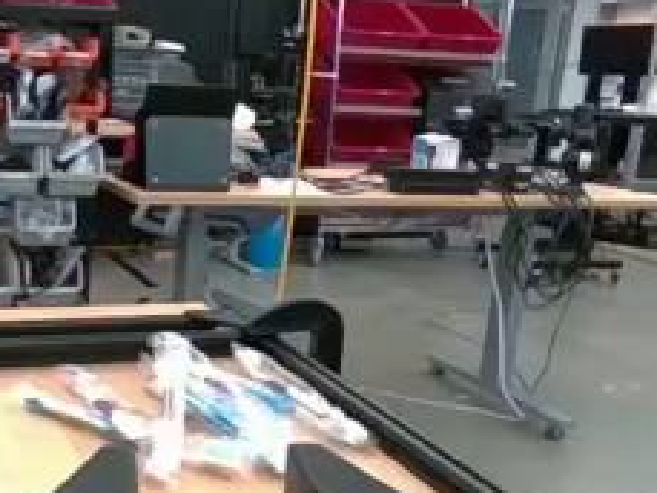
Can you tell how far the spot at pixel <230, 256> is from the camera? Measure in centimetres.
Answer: 436 centimetres.
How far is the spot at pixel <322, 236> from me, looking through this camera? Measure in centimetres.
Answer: 541 centimetres.
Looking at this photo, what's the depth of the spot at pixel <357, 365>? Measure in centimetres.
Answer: 350 centimetres.
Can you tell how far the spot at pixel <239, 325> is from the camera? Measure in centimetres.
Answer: 83 centimetres.
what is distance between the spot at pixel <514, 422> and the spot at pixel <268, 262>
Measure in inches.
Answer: 63 inches.
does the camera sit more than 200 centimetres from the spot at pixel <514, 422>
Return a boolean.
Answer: True
